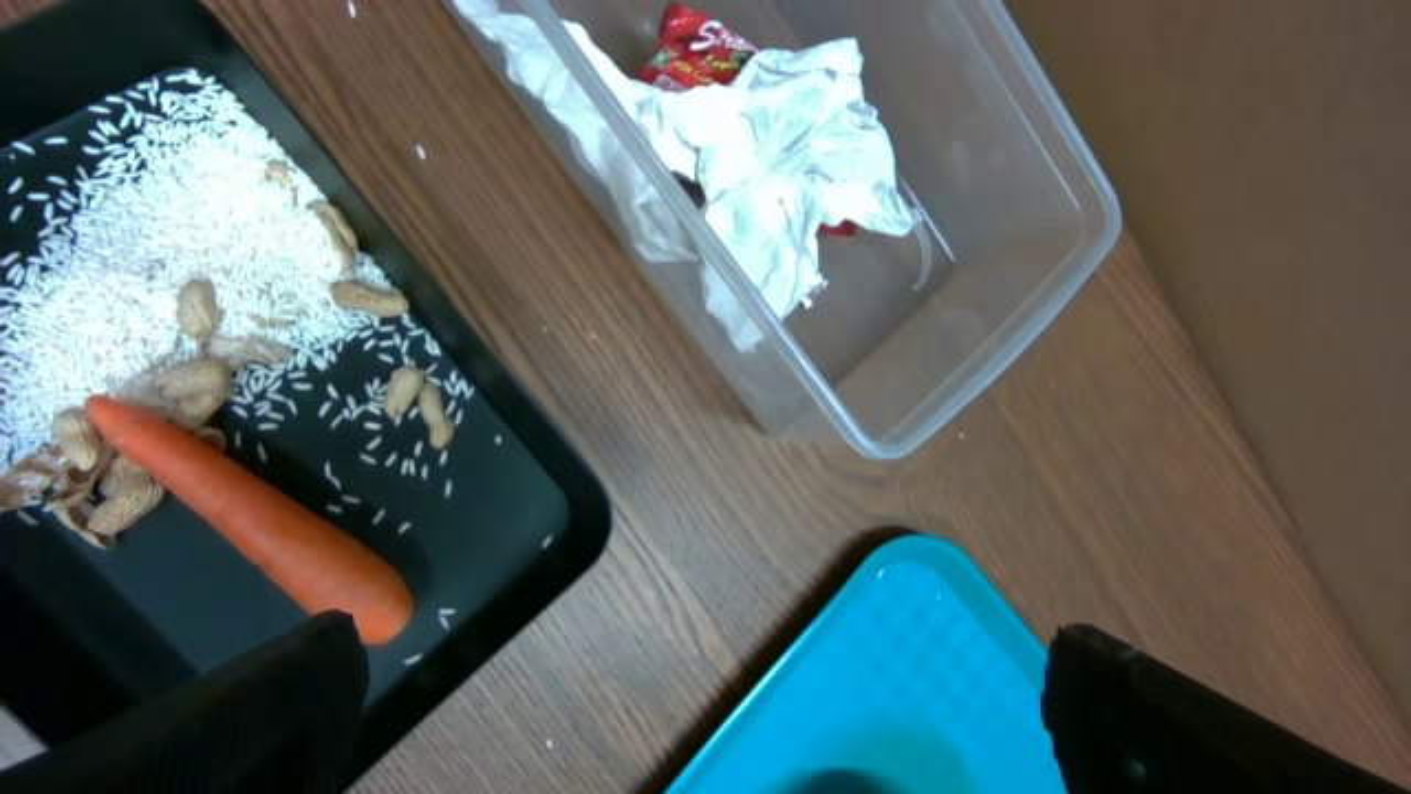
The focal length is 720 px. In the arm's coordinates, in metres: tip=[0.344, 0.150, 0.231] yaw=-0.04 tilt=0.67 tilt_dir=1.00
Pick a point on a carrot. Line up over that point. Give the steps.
Carrot: pixel (320, 565)
Spot straight below the gripper: (503, 531)
Error right in the picture: about -0.069 m
Error up in the picture: about -0.010 m
Picture right, in the arm's axes = (cos(yaw), sin(yaw)) = (cos(-0.04), sin(-0.04)) = (0.999, -0.040)
Picture up, in the arm's axes = (-sin(yaw), cos(yaw)) = (0.040, 0.999)
Move = error right * picture right + error up * picture up = -0.069 * (0.999, -0.040) + (-0.010) * (0.040, 0.999) = (-0.069, -0.007) m
Target = tip + move = (0.344, 0.150) + (-0.069, -0.007) = (0.275, 0.143) m
Length of the move = sqrt((-0.069)^2 + (-0.007)^2) = 0.069 m
Lined up to begin with (within 0.02 m)? 0.069 >= 0.02, so no
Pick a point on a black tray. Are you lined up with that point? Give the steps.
Black tray: pixel (135, 616)
Spot straight below the gripper: (503, 531)
Error right in the picture: about -0.132 m
Error up in the picture: about -0.029 m
Picture right, in the arm's axes = (cos(yaw), sin(yaw)) = (cos(-0.04), sin(-0.04)) = (0.999, -0.040)
Picture up, in the arm's axes = (-sin(yaw), cos(yaw)) = (0.040, 0.999)
Move = error right * picture right + error up * picture up = -0.132 * (0.999, -0.040) + (-0.029) * (0.040, 0.999) = (-0.133, -0.024) m
Target = tip + move = (0.344, 0.150) + (-0.133, -0.024) = (0.211, 0.126) m
Length of the move = sqrt((-0.133)^2 + (-0.024)^2) = 0.135 m
Lined up (within 0.02 m)? 0.135 >= 0.02, so no
